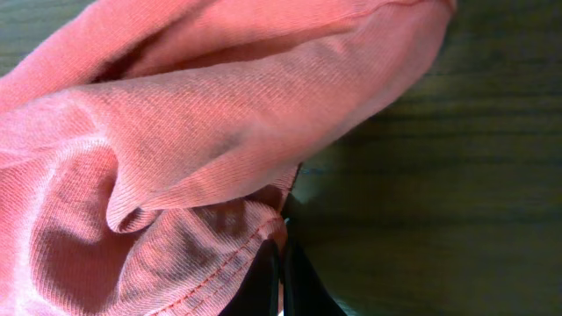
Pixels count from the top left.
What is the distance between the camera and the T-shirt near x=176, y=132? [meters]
Looks like 0.065 m.
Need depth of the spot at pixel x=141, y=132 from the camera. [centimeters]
Depth: 6.5 cm.
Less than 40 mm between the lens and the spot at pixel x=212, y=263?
No.
